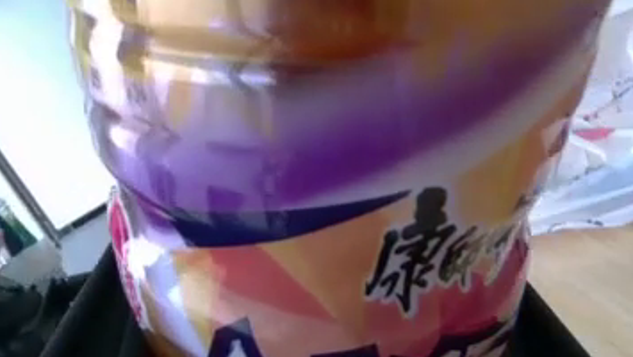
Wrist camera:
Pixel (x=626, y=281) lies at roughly 12.4 inches from the camera.
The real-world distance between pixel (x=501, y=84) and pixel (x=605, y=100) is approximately 18.3 inches.
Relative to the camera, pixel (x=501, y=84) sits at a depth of 2.4 inches.
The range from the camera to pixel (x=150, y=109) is 2.4 inches.
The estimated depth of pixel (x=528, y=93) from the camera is 2.5 inches.
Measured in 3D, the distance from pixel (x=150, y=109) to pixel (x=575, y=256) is 13.1 inches.
